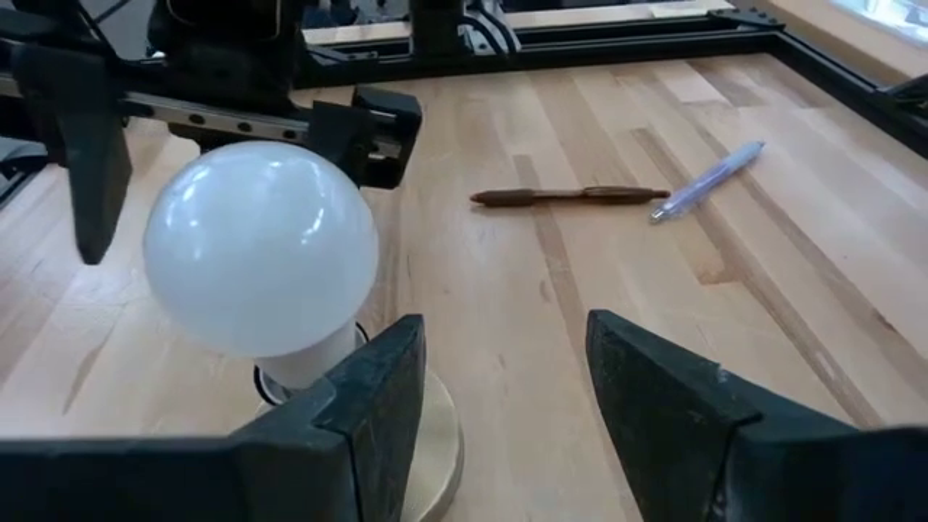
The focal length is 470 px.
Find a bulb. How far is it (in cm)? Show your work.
Location: (261, 248)
Endpoints: (163, 191), (358, 308)
Span in the image = √((358 − 163)² + (308 − 191)²) = 227 px
Actual span ≈ 5.7 cm
Distance = focal length × actual span / span in the image = 470 × 5.7 / 227 = 11.8 cm
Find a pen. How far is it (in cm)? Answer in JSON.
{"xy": [708, 183], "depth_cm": 33.9}
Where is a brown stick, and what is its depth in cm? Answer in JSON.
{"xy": [564, 196], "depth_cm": 34.0}
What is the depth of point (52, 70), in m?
0.17
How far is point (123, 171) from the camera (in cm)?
18.6
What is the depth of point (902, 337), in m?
0.25
